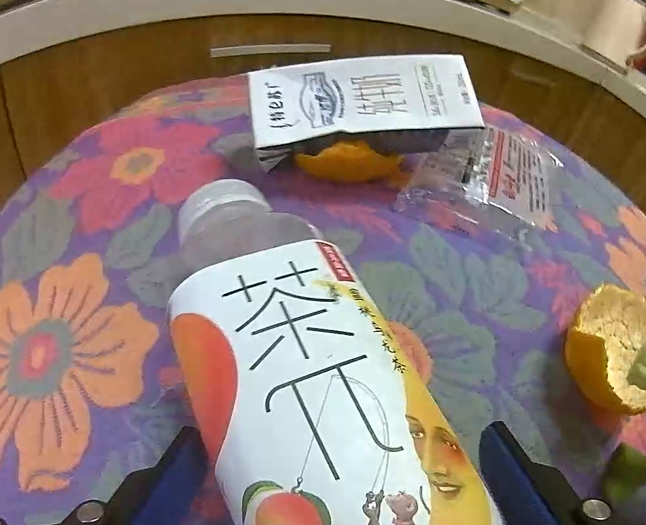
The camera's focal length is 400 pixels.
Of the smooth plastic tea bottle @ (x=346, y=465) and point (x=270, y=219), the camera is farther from point (x=270, y=219).
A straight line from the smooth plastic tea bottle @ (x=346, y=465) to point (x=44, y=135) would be 0.451 metres long.
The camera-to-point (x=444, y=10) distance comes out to 0.440 metres.
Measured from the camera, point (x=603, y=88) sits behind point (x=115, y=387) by 0.528 metres.
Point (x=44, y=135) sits 0.339 metres from the camera.
